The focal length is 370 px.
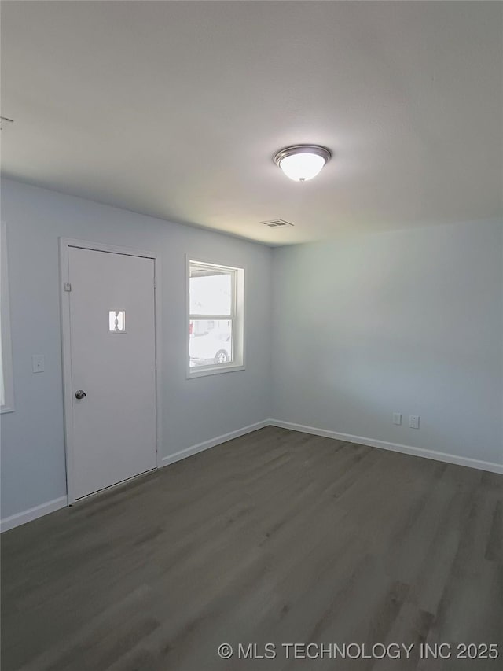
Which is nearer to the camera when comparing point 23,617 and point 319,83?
point 319,83

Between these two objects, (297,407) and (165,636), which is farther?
(297,407)

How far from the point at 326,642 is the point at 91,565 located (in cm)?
147

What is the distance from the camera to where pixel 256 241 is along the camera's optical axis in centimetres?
486

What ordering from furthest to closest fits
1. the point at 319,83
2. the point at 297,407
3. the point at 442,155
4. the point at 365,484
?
1. the point at 297,407
2. the point at 365,484
3. the point at 442,155
4. the point at 319,83

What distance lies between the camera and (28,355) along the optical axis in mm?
2822

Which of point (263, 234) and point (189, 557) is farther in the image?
point (263, 234)

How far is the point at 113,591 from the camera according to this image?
212 centimetres

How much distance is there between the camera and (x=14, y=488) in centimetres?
275

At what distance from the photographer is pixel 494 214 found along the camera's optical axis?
3.49 m

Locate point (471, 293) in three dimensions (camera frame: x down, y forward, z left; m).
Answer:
(-0.43, 3.80, -2.24)

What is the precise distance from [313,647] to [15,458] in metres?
2.33

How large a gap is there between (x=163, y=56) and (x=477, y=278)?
140 inches

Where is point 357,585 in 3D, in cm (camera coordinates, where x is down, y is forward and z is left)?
(145, 217, -62)

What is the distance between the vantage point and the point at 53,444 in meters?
2.98

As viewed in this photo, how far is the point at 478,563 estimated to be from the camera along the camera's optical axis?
2.37 meters

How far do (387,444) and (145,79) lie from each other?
13.7ft

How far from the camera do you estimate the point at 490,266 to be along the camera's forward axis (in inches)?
145

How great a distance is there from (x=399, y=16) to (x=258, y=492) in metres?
3.23

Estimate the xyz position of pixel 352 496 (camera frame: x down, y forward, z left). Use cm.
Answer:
(139, 323, -87)

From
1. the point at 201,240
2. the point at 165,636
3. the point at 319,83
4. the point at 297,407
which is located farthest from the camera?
the point at 297,407

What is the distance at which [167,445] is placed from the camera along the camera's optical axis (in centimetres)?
390

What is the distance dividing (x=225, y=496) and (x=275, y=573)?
1.02m
